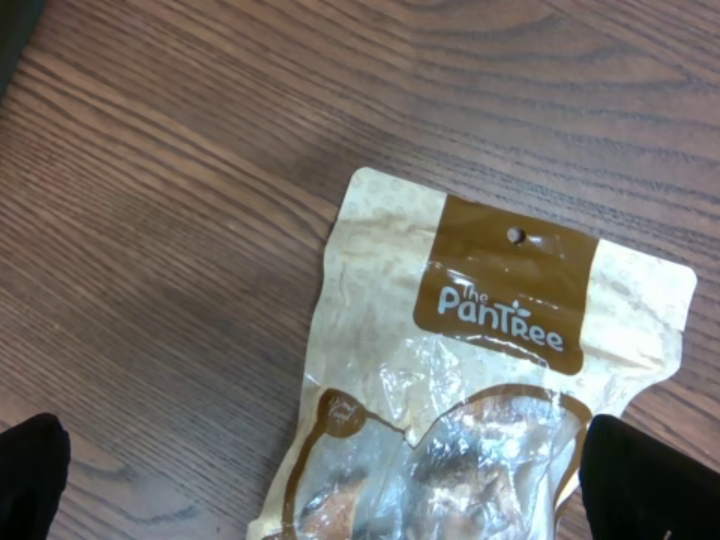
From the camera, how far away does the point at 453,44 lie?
8.82 inches

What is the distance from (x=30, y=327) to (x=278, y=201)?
0.140m

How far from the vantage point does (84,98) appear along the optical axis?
225mm

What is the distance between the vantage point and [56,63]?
225 mm

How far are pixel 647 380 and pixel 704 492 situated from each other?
0.167 m

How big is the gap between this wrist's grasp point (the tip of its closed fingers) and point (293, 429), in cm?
14.3

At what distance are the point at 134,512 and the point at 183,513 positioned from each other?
26mm

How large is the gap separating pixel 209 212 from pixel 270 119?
0.052m

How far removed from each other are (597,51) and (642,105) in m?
0.031

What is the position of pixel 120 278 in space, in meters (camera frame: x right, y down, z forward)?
(-0.117, 0.004, 0.228)

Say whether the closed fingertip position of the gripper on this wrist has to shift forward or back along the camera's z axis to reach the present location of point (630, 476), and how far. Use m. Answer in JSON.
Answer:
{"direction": "back", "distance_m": 0.017}

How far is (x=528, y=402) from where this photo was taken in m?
0.201

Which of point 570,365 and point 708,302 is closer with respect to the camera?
point 570,365

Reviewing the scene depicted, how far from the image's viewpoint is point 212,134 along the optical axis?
22.6 cm

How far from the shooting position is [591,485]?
0.087 metres

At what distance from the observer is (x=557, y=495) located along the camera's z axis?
8.46 inches

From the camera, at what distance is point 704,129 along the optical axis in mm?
224

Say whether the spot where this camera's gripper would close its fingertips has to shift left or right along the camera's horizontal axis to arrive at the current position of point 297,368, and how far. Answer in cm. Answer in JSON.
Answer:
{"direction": "left", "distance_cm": 2.0}

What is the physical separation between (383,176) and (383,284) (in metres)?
0.053

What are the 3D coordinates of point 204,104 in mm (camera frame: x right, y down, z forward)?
(-74, -79, 225)

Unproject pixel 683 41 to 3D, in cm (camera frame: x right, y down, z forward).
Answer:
(14.0, -9.9, 22.3)

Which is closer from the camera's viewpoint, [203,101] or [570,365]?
[570,365]

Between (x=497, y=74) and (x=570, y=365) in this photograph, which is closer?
(x=570, y=365)

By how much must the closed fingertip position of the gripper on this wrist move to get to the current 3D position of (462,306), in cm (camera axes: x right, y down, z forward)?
(5.1, -1.9, 10.8)

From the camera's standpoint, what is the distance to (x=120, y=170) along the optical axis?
0.743ft
